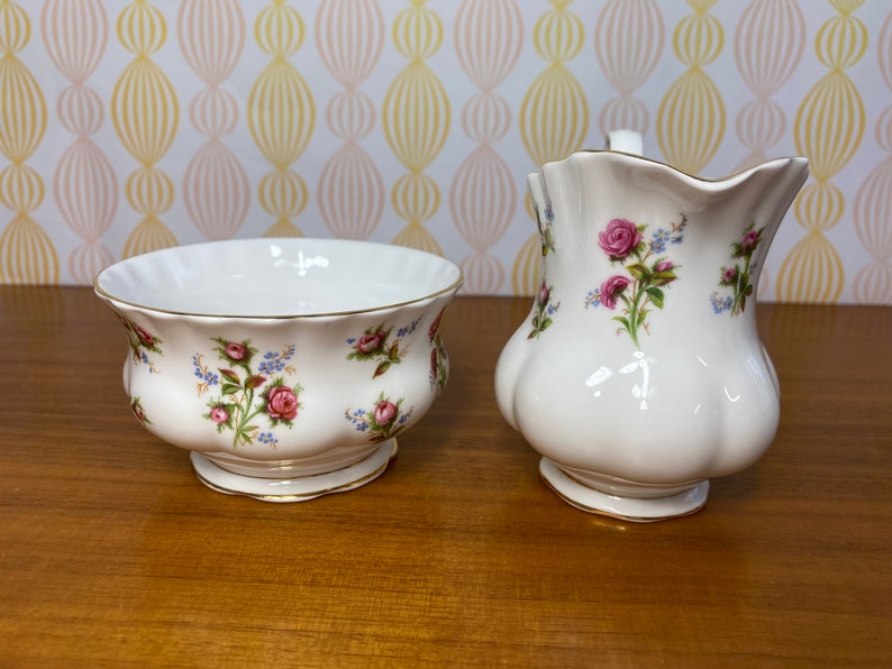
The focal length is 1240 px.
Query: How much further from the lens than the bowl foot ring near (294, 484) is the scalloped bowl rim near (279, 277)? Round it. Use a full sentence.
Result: The range offset of the scalloped bowl rim near (279, 277) beyond the bowl foot ring near (294, 484) is 8 cm.
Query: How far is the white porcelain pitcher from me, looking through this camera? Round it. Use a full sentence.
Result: From where the picture was taken, the white porcelain pitcher is about 35 cm away.
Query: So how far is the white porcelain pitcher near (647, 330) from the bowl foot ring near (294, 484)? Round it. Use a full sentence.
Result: The straight-line distance between the white porcelain pitcher near (647, 330) and the bowl foot ring near (294, 484) is 12 cm.
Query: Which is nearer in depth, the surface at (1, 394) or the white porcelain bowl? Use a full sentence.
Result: Between the surface at (1, 394) and the white porcelain bowl, the one closer to the camera is the white porcelain bowl.
